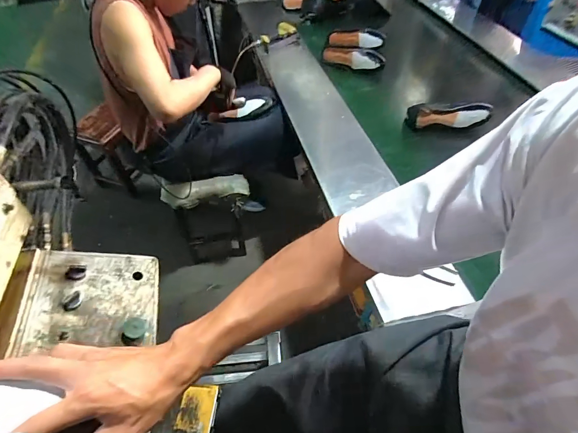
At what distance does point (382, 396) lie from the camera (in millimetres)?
534

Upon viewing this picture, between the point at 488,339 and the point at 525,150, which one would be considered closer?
the point at 525,150

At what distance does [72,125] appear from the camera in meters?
0.77

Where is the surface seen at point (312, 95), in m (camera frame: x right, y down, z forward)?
(0.098, -0.496, 1.391)

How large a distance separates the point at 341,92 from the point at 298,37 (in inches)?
17.32

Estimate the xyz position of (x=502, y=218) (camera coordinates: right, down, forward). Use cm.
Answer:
(18.1, 0.1, 28.6)

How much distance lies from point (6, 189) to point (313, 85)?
3.875 ft

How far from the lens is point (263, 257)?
5.621 ft

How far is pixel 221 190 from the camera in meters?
1.29

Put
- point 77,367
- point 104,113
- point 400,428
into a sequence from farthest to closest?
point 104,113 > point 400,428 > point 77,367

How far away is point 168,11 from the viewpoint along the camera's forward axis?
3.286 feet

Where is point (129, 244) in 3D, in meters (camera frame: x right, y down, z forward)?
(-0.767, 0.132, 1.629)

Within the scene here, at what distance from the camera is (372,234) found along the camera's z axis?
349 mm

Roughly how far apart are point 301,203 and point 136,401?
53.49 inches

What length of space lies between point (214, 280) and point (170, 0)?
3.669 feet

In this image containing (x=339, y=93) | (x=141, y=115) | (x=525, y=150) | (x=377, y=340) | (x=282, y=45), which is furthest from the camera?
(x=282, y=45)

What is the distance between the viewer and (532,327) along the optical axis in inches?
10.93

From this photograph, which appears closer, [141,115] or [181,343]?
[181,343]

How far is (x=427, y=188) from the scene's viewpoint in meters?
0.31

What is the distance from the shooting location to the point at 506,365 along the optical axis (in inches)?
12.64

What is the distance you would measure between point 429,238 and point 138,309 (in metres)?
0.59

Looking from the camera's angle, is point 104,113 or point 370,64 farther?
point 104,113

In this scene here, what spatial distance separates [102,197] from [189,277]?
55.5 centimetres
